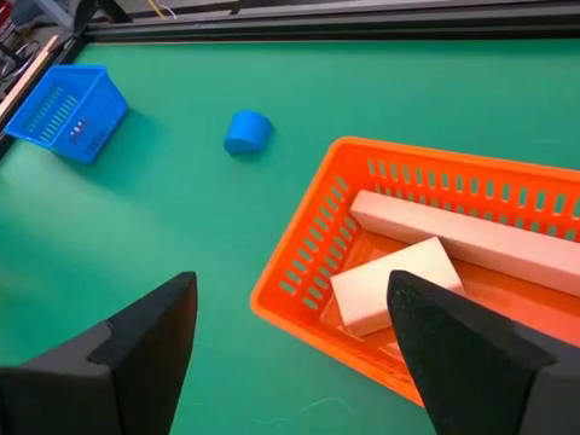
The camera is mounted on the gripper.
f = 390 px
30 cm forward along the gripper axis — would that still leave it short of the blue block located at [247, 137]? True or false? false
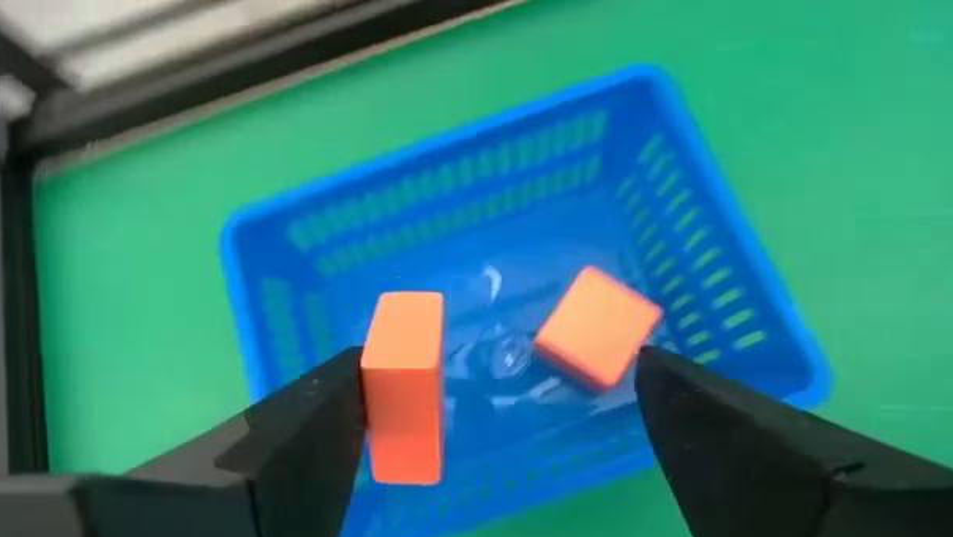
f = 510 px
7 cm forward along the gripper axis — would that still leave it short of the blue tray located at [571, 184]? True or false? true
